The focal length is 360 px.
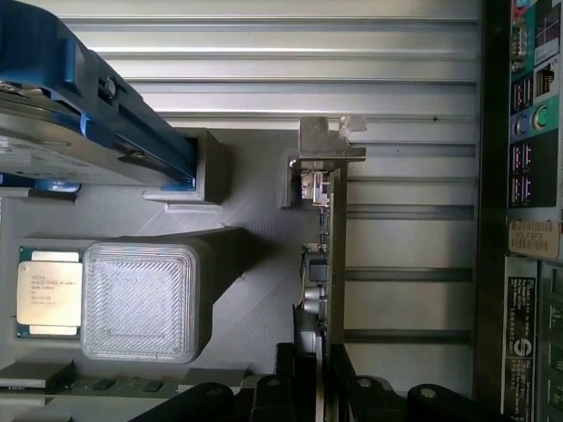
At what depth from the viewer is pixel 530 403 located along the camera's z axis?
201 mm

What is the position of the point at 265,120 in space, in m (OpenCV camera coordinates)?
(-0.010, -0.058, 0.231)

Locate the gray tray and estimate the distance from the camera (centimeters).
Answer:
(256, 267), 22.3 centimeters

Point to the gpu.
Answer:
(325,222)

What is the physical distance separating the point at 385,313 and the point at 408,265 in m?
0.034

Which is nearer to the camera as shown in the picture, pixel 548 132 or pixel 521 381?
pixel 548 132

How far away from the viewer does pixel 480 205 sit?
0.680 ft

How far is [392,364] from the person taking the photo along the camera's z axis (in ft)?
0.736

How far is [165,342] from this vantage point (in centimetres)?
8.1

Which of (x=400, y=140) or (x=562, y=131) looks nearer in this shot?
(x=562, y=131)

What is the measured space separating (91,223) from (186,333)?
0.175m

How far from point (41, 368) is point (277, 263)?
15.6cm

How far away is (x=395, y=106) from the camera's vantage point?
22.9 cm

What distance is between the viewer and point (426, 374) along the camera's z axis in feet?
0.732

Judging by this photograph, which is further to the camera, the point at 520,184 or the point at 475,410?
the point at 520,184

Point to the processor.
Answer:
(48, 300)

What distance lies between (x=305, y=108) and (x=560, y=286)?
18.1cm

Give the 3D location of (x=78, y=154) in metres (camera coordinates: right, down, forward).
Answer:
(-0.075, -0.021, 0.132)

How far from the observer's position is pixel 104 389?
7.99 inches

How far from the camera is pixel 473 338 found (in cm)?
20.9
